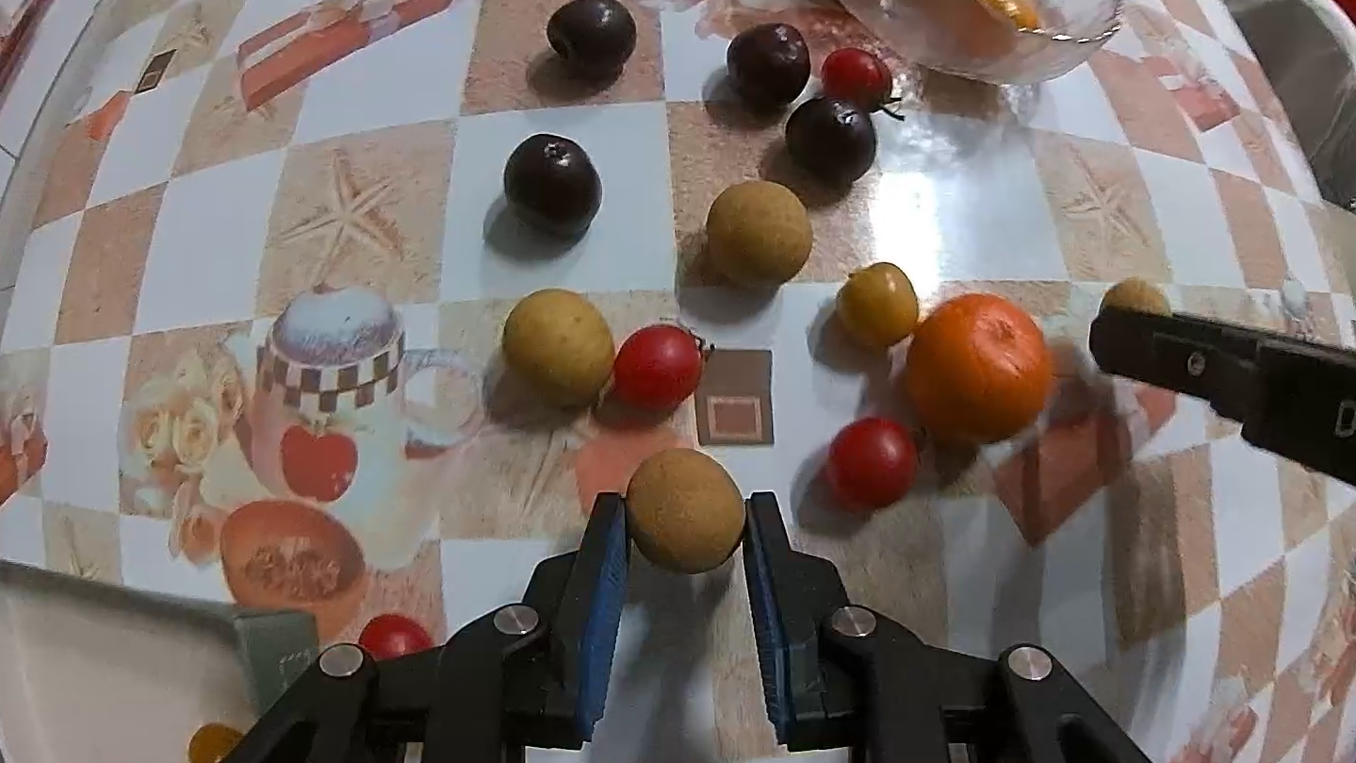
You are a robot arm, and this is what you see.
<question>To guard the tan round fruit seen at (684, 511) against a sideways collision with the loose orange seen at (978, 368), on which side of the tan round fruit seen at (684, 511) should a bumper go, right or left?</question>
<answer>right</answer>
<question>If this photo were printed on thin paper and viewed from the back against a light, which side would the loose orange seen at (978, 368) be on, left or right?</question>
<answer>left</answer>
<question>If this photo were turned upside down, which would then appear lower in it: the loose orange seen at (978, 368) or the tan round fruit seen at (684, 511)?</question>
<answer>the loose orange</answer>
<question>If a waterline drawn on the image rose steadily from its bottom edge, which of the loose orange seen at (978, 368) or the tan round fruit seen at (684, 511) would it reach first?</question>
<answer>the tan round fruit</answer>
